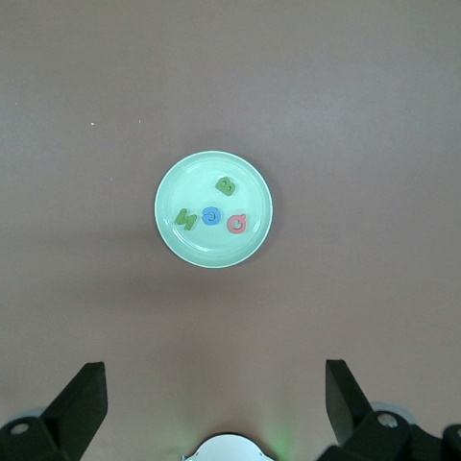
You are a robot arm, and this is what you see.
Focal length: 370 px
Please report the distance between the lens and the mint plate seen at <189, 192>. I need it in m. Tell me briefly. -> The camera sees the mint plate seen at <189, 192> at a depth of 0.641 m.
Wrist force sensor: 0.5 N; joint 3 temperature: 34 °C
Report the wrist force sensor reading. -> 0.5 N
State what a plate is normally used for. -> A plate is normally used for serving or holding food.
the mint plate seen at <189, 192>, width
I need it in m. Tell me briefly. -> The breadth of the mint plate seen at <189, 192> is about 0.199 m.
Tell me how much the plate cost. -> Can't tell from the photo.
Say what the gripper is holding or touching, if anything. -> Nothing, its fingers are empty.
